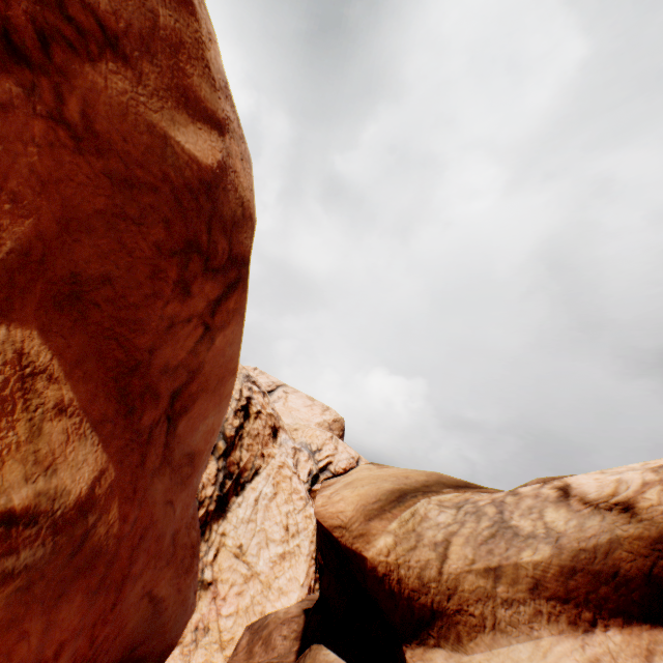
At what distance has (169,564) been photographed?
6016 millimetres

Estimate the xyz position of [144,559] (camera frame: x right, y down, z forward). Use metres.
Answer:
(-2.67, 3.26, 4.73)

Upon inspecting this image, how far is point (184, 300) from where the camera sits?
4.62 metres

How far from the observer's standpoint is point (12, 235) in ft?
8.49

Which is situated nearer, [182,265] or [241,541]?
[182,265]

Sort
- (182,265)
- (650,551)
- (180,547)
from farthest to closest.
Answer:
(180,547) → (182,265) → (650,551)

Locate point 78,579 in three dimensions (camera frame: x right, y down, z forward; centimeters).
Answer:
(-252, 246, 329)

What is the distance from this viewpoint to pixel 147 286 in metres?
3.99

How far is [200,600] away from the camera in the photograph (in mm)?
21000

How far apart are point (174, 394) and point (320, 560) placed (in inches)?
1213

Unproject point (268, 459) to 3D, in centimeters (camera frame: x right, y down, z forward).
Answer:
(-575, 1174, 3042)

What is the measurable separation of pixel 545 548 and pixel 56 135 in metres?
6.09

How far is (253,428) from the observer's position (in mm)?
29375

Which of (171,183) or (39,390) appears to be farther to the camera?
(171,183)

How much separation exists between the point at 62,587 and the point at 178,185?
4.34 meters

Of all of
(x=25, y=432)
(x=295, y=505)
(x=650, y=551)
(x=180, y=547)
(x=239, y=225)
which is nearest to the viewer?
(x=25, y=432)

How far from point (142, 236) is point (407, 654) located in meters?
5.44

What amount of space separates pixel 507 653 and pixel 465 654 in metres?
0.40

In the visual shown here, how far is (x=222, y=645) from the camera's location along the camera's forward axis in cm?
2020

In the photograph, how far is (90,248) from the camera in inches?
130

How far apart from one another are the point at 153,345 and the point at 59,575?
2.41m

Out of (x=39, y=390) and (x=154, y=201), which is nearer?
(x=39, y=390)

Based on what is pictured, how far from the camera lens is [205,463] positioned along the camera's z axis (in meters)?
6.92
